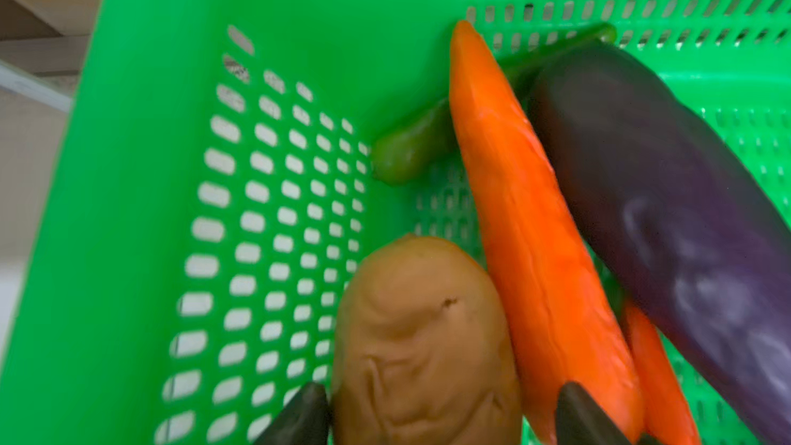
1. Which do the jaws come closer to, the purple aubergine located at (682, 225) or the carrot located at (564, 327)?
the carrot
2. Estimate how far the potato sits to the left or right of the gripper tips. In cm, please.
left: 0.4 cm
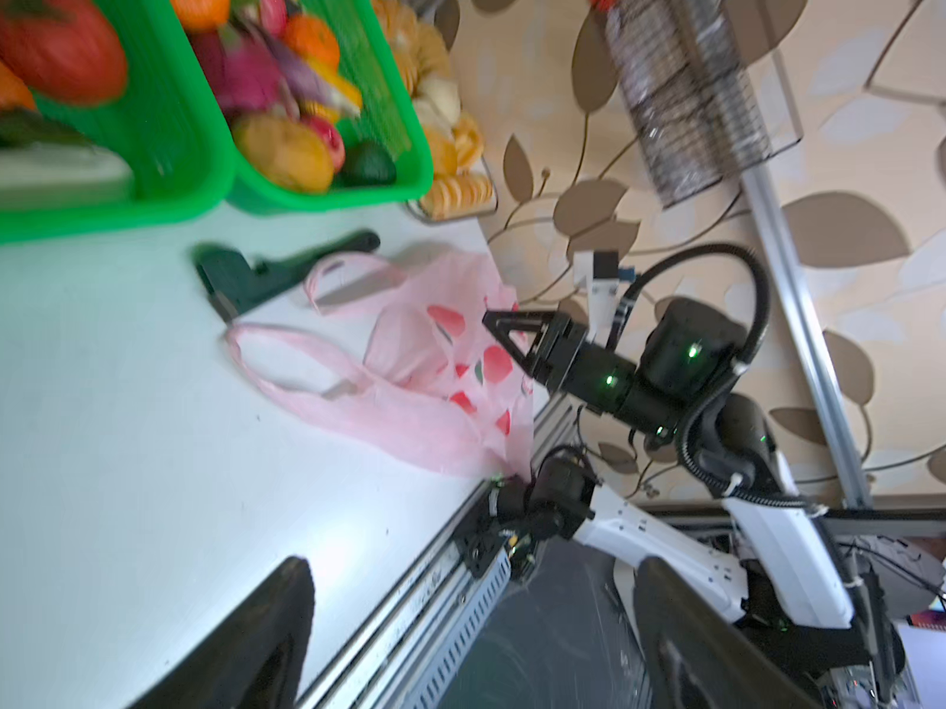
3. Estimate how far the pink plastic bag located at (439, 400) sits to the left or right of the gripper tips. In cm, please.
left: 4.0 cm
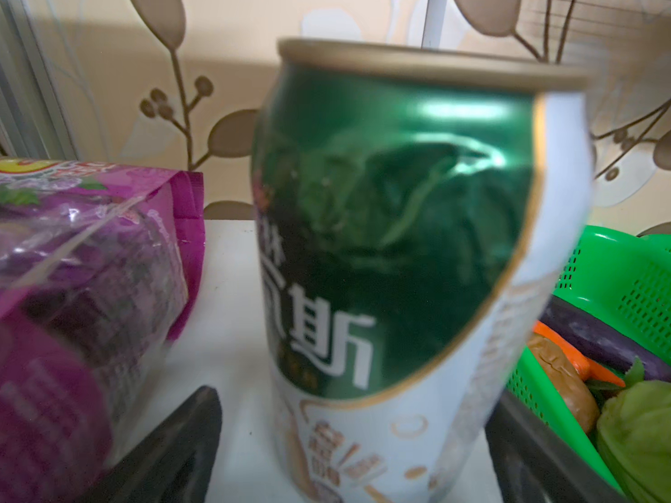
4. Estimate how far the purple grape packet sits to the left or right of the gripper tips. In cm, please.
left: 7.6 cm
